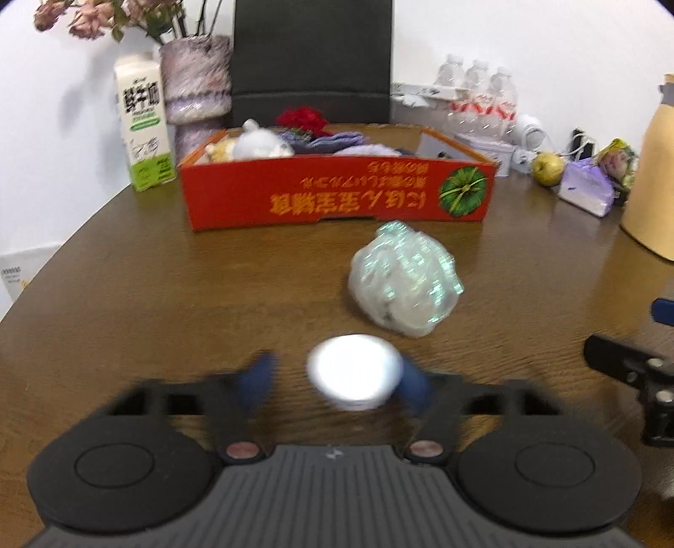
[request] the depth at the surface at column 579, row 182?
[1] 41.0 cm
[2] 26.2 cm
[reply] 1
[request] Could you estimate how far the surface at column 322, row 98 is from the camera?
[1] 43.9 cm
[2] 73.9 cm
[reply] 1
[request] Distance of the surface at column 518, row 215 from the lens?
[1] 36.3 cm
[2] 100.9 cm
[3] 21.7 cm
[4] 60.5 cm
[reply] 1
[request] Need depth of the surface at column 325, row 186 from the camera.
[1] 60.7 cm
[2] 13.8 cm
[3] 28.9 cm
[4] 6.6 cm
[reply] 3
[request] From the camera's point of view, is the surface at column 343, row 227 or the surface at column 318, row 22 farther away?
[1] the surface at column 343, row 227
[2] the surface at column 318, row 22
[reply] 2
[request] Estimate the camera's range to the surface at column 163, row 181.
[1] 25.1 cm
[2] 45.2 cm
[reply] 2
[request] How far is the surface at column 343, row 227 located from the surface at column 322, row 98?
[1] 27.1 cm
[2] 54.1 cm
[3] 13.6 cm
[reply] 1
